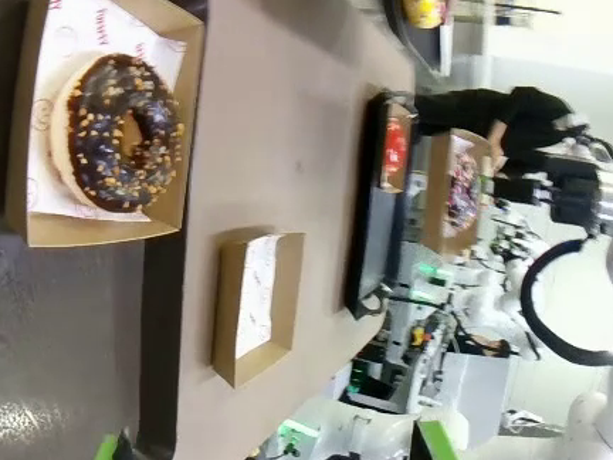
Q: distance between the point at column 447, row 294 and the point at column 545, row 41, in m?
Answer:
2.784 m.
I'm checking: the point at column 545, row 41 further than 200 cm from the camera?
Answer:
Yes.
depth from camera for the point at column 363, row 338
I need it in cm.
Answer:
107.3 cm.
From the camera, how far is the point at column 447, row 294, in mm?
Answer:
2925 mm.
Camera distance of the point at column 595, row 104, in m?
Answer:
4.303 m.
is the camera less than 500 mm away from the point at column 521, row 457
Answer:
No.
